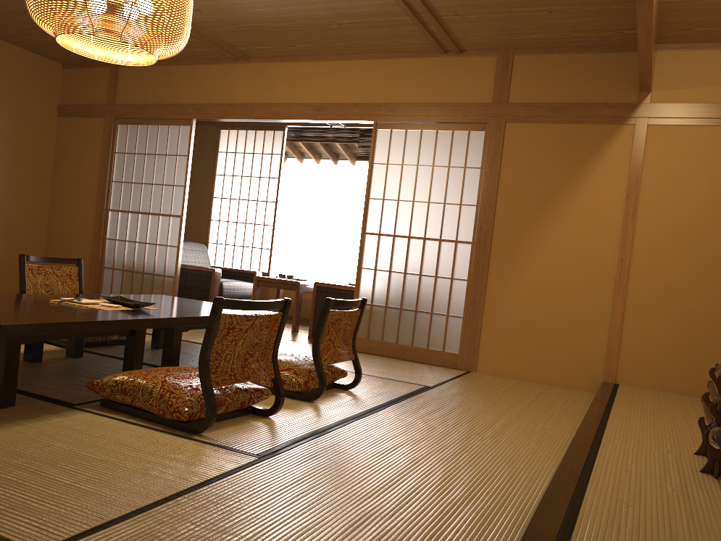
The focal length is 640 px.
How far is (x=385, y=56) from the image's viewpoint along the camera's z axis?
539 cm

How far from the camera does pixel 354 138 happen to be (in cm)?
742

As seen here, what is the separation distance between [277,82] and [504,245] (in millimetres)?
2546

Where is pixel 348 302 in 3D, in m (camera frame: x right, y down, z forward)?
(-0.07, 0.17, 3.43)

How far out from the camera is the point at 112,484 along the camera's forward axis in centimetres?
189

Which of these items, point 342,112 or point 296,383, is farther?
point 342,112

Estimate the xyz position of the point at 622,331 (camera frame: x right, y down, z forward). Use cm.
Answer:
(187, 43, 456)

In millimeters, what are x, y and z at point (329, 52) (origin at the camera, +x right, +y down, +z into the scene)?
(-266, -1860, 5534)

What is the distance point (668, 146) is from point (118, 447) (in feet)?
13.2

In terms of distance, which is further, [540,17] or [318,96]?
[318,96]

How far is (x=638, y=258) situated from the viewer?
4541mm

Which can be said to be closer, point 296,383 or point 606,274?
point 296,383

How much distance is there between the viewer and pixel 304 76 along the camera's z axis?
18.7 feet

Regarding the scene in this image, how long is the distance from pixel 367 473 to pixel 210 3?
3804 mm

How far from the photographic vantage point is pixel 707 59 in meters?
4.42

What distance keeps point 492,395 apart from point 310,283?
2835 millimetres

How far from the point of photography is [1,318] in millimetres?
2559

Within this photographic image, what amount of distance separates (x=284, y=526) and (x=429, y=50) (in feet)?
14.1

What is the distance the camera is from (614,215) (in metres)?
4.62

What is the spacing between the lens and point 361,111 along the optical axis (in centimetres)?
545

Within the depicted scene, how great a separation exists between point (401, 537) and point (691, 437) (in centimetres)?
195

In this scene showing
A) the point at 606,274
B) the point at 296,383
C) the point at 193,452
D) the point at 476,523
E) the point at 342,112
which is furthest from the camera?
the point at 342,112

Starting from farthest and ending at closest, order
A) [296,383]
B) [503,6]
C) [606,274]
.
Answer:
1. [606,274]
2. [503,6]
3. [296,383]
